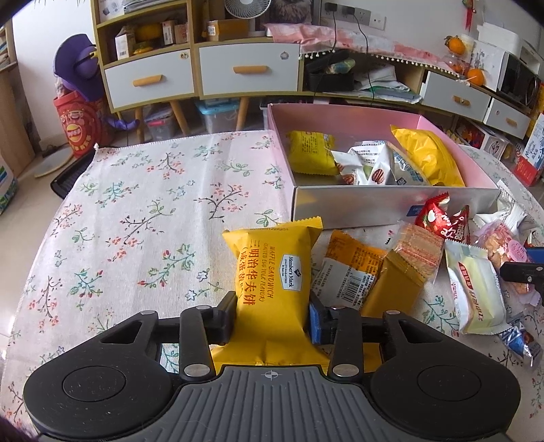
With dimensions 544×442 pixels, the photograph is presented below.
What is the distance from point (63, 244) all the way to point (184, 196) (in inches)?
5.83

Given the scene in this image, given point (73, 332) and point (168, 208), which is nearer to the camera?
point (73, 332)

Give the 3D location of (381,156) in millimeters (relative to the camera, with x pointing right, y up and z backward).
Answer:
(96, 68, -200)

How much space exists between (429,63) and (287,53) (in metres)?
0.621

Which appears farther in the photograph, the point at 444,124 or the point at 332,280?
the point at 444,124

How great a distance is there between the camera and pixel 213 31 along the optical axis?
0.659m

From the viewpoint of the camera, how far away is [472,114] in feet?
2.858

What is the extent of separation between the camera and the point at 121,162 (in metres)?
0.297

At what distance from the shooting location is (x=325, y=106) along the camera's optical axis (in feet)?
1.036

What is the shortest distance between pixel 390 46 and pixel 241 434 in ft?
3.853

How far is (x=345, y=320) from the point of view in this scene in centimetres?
8.9

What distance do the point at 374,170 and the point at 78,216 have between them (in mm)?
315

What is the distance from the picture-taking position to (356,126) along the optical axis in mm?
337

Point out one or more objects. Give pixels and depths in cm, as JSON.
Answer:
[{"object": "yellow waffle sandwich pack", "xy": [273, 268], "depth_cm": 13.2}]

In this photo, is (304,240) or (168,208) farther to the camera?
(168,208)

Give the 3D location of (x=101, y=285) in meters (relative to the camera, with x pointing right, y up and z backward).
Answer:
(-0.145, -0.042, -0.176)

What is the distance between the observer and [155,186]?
26.2 centimetres

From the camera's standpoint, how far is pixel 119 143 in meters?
0.965
